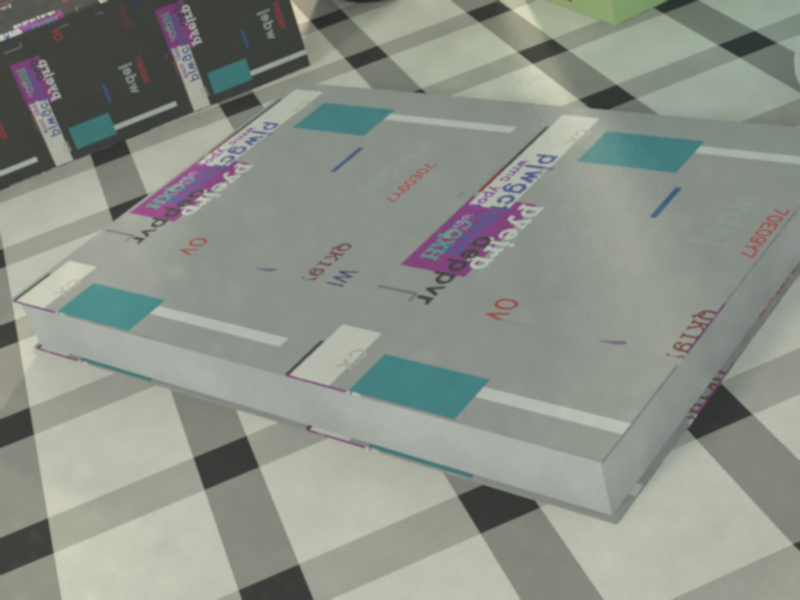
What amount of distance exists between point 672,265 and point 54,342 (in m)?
0.204

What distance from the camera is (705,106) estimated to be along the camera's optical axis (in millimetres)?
471

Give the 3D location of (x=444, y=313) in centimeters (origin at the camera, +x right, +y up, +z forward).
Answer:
(1.2, -0.4, 36.8)

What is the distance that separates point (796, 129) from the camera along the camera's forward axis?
40.2cm

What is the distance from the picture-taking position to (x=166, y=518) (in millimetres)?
358

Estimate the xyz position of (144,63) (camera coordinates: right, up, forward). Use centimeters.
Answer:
(-10.7, 9.9, 56.2)

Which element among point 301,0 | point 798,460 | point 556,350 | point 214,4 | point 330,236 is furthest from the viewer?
point 301,0

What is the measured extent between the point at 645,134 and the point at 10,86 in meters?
0.267

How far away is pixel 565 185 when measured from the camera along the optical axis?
0.409m

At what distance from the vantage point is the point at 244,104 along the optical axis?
1.885 feet

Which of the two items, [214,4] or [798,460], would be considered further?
[214,4]

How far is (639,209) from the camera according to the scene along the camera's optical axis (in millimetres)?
387

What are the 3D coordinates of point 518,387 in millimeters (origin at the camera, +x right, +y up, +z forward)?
(29, -22, 333)

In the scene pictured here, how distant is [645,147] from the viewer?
41.6 centimetres

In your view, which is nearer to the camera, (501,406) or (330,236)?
(501,406)

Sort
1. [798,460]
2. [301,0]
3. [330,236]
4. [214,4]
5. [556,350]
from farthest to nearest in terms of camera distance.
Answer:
[301,0], [214,4], [330,236], [556,350], [798,460]

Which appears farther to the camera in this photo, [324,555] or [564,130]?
[564,130]

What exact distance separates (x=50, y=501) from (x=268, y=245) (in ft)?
0.342

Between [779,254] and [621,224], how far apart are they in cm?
4.4

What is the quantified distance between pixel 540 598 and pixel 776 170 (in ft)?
0.506

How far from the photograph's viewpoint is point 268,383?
1.229 ft

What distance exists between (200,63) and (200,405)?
21.9 centimetres

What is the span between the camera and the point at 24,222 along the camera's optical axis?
53.2cm
